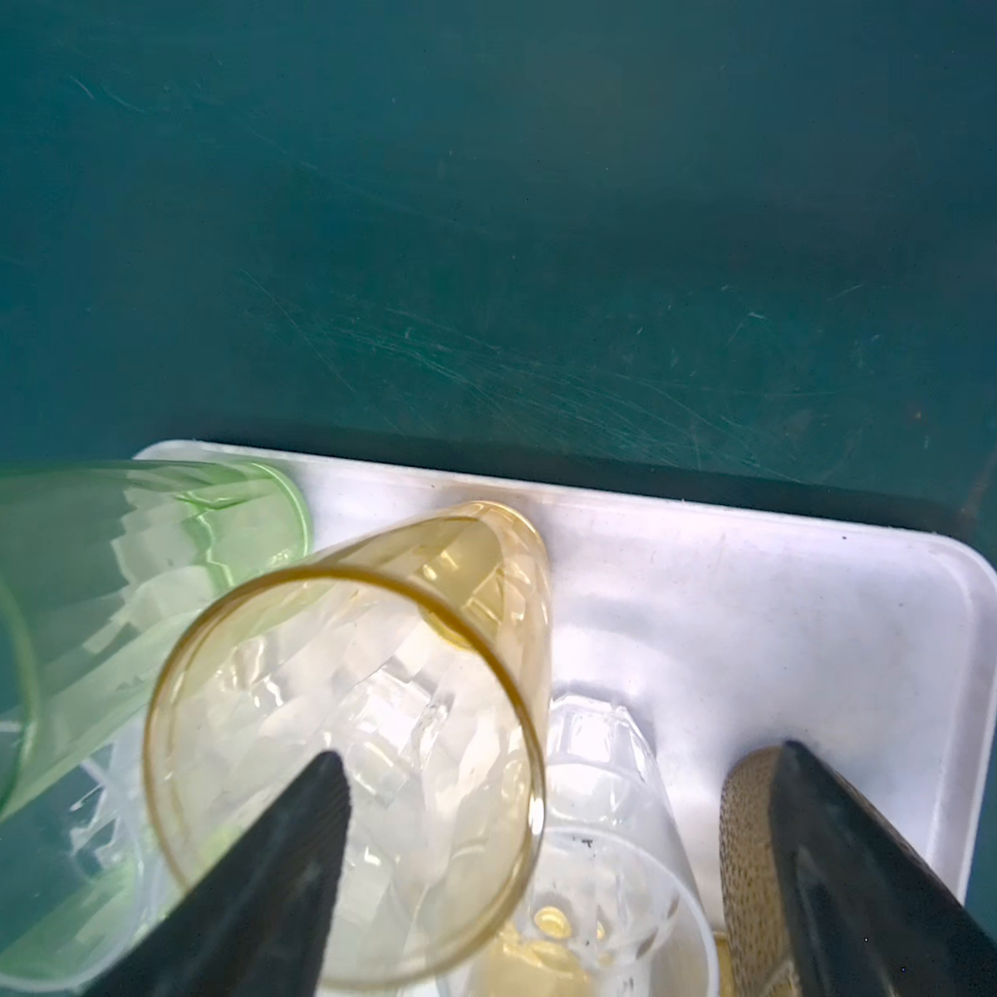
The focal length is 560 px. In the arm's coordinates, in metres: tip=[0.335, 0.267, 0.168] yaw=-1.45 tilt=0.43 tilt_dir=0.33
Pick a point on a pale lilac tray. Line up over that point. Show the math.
Pale lilac tray: at (825, 622)
Where the gripper would land: (576, 579)
Gap right in the image: about 0.107 m
Gap up in the image: about -0.016 m
Image right, in the arm's axes = (cos(yaw), sin(yaw)) = (cos(-1.45), sin(-1.45)) = (0.121, -0.993)
Image up, in the arm's axes = (-sin(yaw), cos(yaw)) = (0.993, 0.121)
Move = gap right * image right + gap up * image up = 0.107 * (0.121, -0.993) + (-0.016) * (0.993, 0.121) = (-0.003, -0.108) m
New position = tip + move = (0.335, 0.267) + (-0.003, -0.108) = (0.332, 0.159) m
Distance to move = sqrt((-0.003)^2 + (-0.108)^2) = 0.108 m
Lined up already (within 0.02 m)? 0.108 >= 0.02, so no
